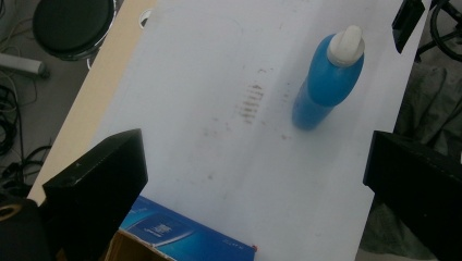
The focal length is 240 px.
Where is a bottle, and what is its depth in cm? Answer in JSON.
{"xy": [337, 62], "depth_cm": 23.4}
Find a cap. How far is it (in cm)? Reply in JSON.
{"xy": [345, 50], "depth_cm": 22.4}
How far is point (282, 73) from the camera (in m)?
0.43
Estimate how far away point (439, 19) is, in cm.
108.4
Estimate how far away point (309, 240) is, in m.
0.37
